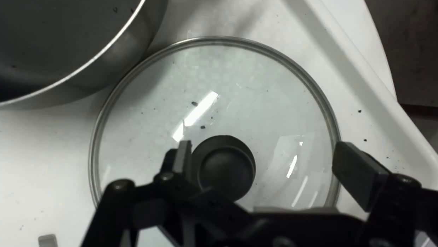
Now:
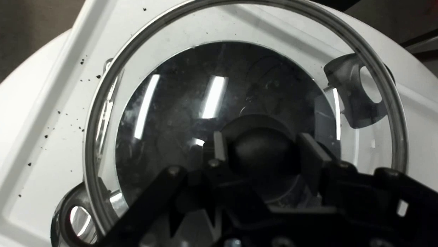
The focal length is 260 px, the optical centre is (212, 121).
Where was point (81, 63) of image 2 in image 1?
out of view
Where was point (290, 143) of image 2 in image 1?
moved
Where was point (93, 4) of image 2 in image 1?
out of view
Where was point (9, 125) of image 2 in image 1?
out of view
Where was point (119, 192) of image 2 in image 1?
out of view
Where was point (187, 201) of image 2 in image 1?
on the gripper
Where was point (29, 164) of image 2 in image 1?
out of view
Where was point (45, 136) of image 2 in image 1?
out of view
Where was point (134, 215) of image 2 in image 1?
on the gripper
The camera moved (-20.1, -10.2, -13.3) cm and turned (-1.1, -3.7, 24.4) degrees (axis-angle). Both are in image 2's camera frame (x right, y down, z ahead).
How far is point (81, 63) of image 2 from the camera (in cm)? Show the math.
Match in image 1: out of view, so can't triangulate
Depth ~ 39.1 cm
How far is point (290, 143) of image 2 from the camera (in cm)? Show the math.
Match in image 1: it moved, so can't triangulate
Depth ~ 16.9 cm
